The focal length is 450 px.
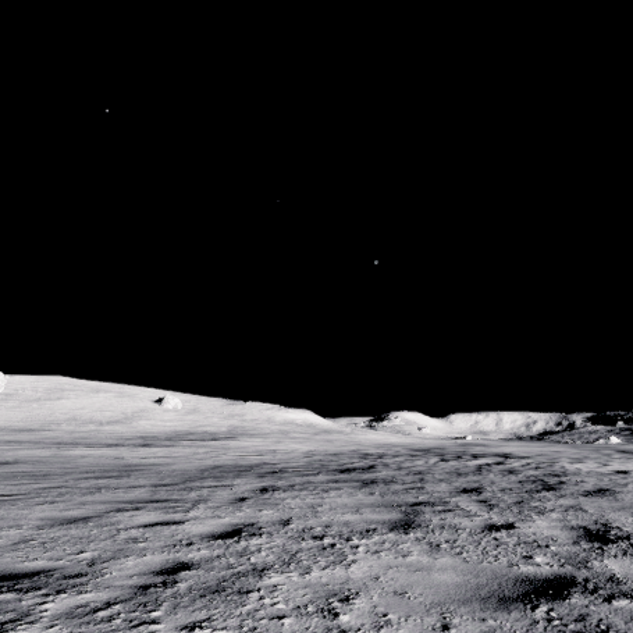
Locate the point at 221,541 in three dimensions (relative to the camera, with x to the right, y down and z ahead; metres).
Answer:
(-0.97, 2.34, 4.42)

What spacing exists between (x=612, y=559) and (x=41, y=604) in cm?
464

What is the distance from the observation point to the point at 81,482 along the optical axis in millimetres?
9600

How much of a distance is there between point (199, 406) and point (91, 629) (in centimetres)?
7742

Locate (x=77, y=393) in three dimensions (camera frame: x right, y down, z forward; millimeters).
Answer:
(-37110, 12372, 67887)

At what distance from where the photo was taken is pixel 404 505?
6.96m

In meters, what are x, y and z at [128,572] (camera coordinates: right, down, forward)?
(-1.47, 2.02, 3.34)

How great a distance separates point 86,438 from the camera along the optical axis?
33.7 meters

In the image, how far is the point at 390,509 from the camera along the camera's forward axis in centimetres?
654

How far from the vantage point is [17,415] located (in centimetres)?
5140

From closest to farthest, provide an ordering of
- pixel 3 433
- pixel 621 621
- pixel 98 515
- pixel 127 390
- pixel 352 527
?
pixel 621 621 < pixel 352 527 < pixel 98 515 < pixel 3 433 < pixel 127 390

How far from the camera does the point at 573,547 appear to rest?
4.43m

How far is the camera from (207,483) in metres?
9.68

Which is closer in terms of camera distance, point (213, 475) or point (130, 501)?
point (130, 501)

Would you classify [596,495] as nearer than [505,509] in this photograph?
No

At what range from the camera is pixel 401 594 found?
297cm

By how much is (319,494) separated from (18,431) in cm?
4310

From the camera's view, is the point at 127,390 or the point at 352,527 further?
the point at 127,390

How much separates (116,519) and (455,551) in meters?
4.10

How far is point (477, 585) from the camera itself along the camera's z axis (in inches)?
126

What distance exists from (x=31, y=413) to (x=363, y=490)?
188ft

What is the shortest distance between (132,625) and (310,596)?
1.13m

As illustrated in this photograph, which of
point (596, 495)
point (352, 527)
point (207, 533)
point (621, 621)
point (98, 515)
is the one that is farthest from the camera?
point (596, 495)
